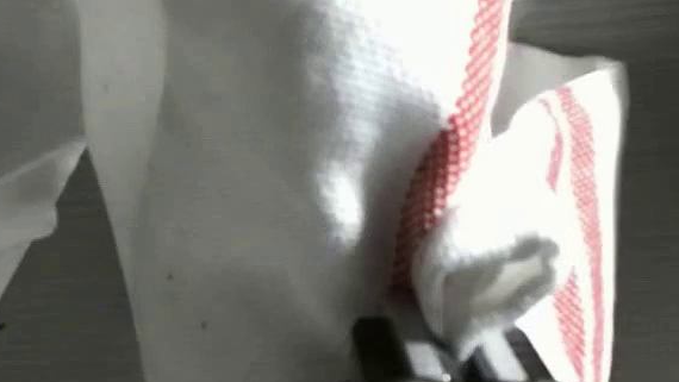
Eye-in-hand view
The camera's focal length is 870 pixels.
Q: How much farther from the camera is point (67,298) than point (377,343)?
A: About 11.1 centimeters
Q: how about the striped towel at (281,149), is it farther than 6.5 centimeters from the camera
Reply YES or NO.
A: YES
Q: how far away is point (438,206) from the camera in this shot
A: About 15.2 centimeters
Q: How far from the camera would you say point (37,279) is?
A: About 25.9 centimeters
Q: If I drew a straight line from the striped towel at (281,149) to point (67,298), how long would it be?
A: About 13.2 centimeters
